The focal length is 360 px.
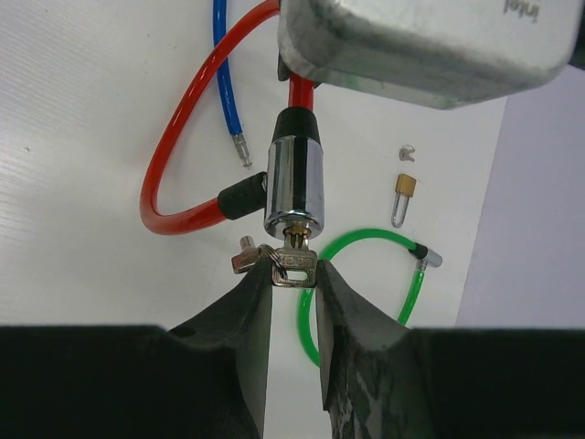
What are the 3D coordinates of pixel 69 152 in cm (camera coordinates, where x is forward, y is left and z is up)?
(27.2, 17.4, 5.5)

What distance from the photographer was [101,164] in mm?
285

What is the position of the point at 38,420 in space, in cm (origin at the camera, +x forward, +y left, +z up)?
(3.0, 2.2, -1.6)

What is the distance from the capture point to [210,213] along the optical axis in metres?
0.177

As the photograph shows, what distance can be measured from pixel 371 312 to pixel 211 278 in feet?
0.906

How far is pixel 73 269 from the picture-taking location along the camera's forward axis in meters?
0.278

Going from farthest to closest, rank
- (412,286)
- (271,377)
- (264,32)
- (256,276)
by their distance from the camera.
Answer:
1. (412,286)
2. (271,377)
3. (264,32)
4. (256,276)

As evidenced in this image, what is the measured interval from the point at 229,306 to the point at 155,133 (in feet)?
0.849

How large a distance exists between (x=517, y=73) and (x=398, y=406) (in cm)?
4.8

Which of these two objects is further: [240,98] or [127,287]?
[240,98]

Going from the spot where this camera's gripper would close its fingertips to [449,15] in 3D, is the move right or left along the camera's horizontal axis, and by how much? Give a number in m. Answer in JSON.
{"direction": "right", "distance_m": 0.020}

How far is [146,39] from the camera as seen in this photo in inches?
11.80

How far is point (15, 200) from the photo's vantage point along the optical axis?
25.5 centimetres

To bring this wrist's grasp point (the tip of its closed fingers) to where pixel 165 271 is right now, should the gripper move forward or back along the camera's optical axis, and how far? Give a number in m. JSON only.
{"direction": "forward", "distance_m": 0.170}

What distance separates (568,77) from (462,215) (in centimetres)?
29.6

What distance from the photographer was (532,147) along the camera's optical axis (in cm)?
60.8

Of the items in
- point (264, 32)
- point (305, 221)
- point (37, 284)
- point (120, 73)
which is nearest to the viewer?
point (305, 221)

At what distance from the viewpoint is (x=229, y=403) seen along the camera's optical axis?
2.62 inches

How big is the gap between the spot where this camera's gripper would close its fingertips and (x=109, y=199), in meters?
0.210

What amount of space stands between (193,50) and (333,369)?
0.317 m

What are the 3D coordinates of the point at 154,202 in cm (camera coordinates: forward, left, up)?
(29.3, 11.5, 1.7)

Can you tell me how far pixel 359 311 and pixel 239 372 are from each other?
0.033m

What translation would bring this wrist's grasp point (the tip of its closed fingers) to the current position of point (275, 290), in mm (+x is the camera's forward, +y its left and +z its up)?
(241, 21, -54)

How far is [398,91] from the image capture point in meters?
0.066

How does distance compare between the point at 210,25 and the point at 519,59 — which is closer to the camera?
the point at 519,59

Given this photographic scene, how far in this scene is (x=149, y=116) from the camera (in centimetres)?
30.4

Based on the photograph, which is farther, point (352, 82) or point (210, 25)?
point (210, 25)
